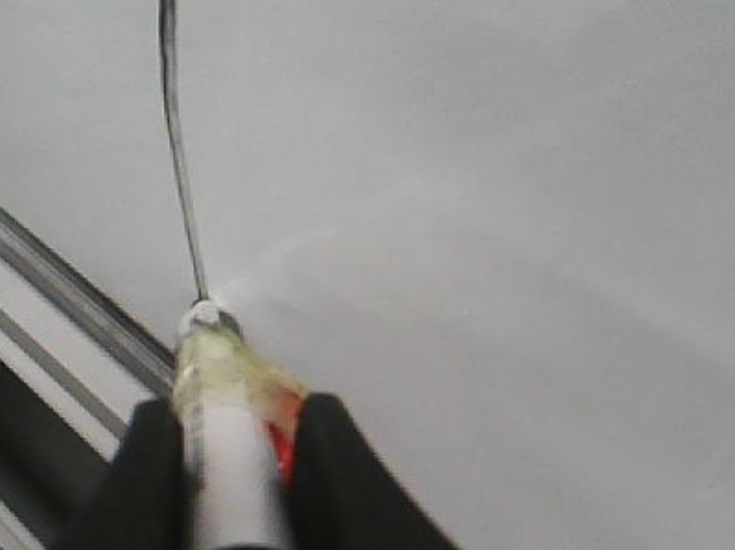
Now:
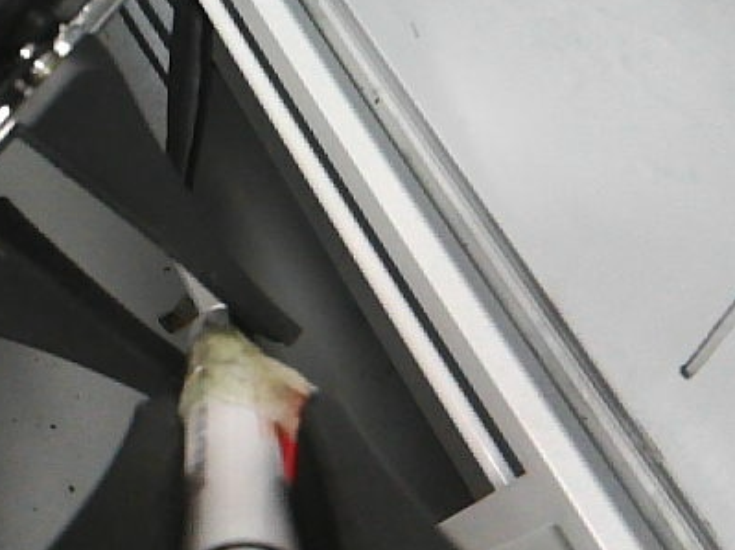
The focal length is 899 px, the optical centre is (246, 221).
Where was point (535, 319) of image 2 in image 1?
[95, 313]
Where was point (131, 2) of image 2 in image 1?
out of view
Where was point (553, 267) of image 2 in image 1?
[79, 249]
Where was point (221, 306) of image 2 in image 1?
moved
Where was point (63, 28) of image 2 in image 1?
out of view
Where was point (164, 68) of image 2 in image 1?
out of view
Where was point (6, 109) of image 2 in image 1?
out of view
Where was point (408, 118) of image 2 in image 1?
out of view
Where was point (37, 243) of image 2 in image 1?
moved
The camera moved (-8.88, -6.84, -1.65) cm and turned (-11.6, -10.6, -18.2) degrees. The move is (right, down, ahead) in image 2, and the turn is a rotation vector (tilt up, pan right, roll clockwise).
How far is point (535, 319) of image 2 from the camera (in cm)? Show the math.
In image 1: (95, 313)
Lens distortion: small
With the camera's turn undone = (95, 313) rotated by (11.6, 10.6, 18.2) degrees = (268, 108)
Shift in x = 268 - 535 = -267 px
Pixels from centre = 268 - 246 = 22 px
Depth = (focal length * move right - pixels from centre * move ahead) / shift = (899 * (-8.88) - 22 * (-1.65)) / (-267) = (-7983.12 - (-36.3)) / (-267) = -7946.82 / (-267) = 29.8 cm
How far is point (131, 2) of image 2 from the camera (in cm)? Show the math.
In image 1: out of view, so can't triangulate
Estimated depth ≈ 60.8 cm
